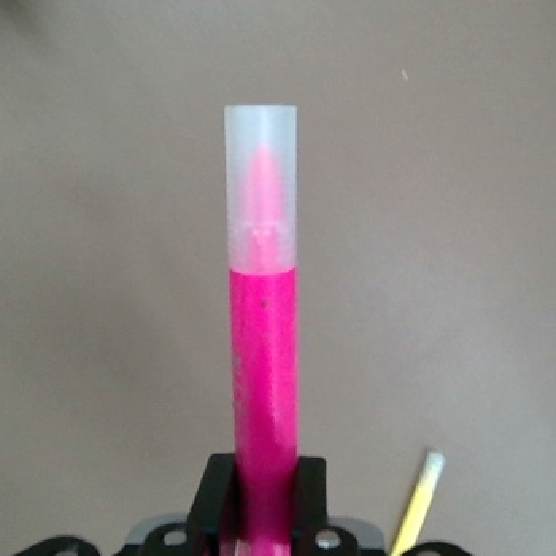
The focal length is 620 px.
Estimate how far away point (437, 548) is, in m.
0.11
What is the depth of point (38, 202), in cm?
41.5
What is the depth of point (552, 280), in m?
0.55
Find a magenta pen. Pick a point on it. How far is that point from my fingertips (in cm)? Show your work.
Where the fingertips would meet: pixel (270, 494), depth ≈ 16.4 cm
Magenta pen: pixel (259, 129), depth ≈ 12.3 cm
Forward = object depth - fingertip depth = 12.3 - 16.4 = -4.1 cm
Right of the fingertips ≈ 0.1 cm
Down from the fingertips ≈ -8.8 cm
Total distance = √(forward² + right² + down²) = √((-4.1)² + 0.1² + (-8.8)²) = 9.7 cm
